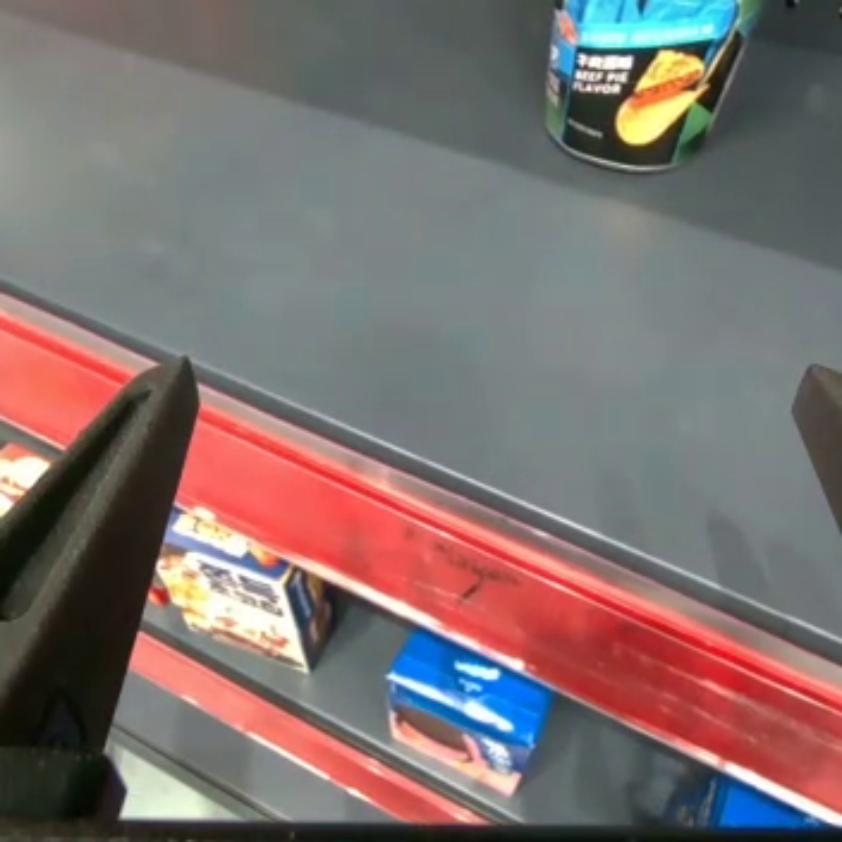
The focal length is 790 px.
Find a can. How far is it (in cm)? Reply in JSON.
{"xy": [649, 37], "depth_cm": 28.2}
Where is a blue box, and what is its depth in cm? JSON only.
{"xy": [467, 709], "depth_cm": 43.0}
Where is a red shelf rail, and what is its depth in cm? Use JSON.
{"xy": [718, 687], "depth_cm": 23.2}
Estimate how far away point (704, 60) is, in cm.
29.1
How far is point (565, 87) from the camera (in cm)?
30.6
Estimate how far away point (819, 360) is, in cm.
27.8
